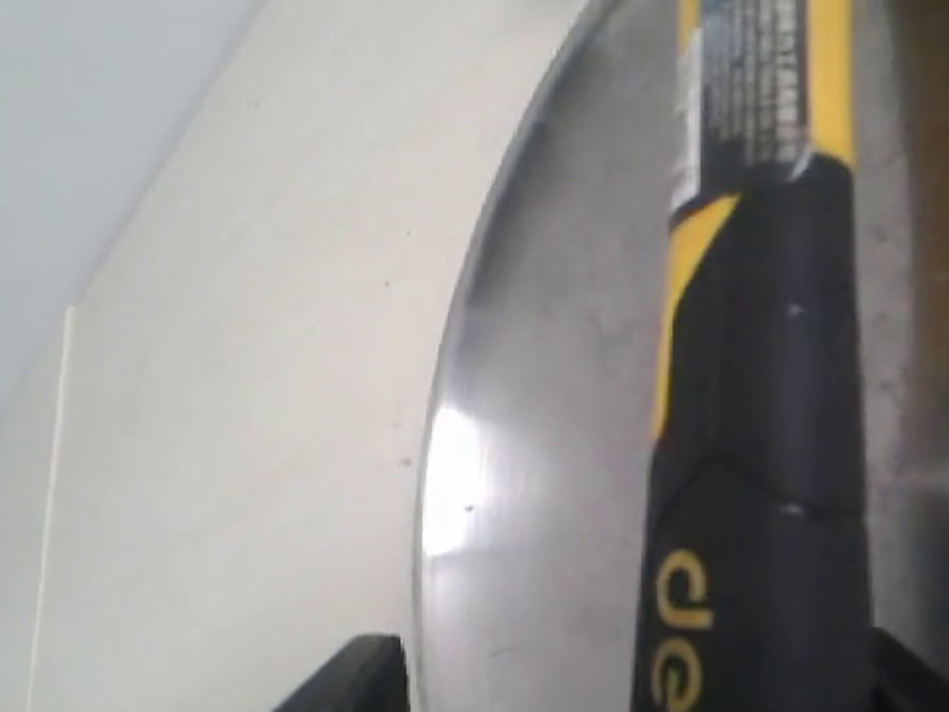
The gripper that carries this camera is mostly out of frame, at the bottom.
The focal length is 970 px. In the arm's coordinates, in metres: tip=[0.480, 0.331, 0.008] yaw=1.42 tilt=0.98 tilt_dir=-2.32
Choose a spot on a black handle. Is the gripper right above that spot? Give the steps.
Black handle: at (758, 588)
Going straight down, the gripper lands at: (772, 689)
Gap right in the image ≈ 0.030 m
Gap up in the image ≈ 0.015 m
Image right, in the arm's axes = (cos(yaw), sin(yaw)) = (cos(1.42), sin(1.42)) = (0.150, 0.989)
Image up, in the arm's axes = (-sin(yaw), cos(yaw)) = (-0.989, 0.150)
Move = gap right * image right + gap up * image up = 0.030 * (0.150, 0.989) + 0.015 * (-0.989, 0.150) = (-0.010, 0.032) m
Target = tip + move = (0.480, 0.331) + (-0.010, 0.032) = (0.470, 0.363) m
Distance to move = sqrt((-0.010)^2 + 0.032^2) = 0.034 m
Lined up (within 0.02 m)? 0.034 >= 0.02, so no
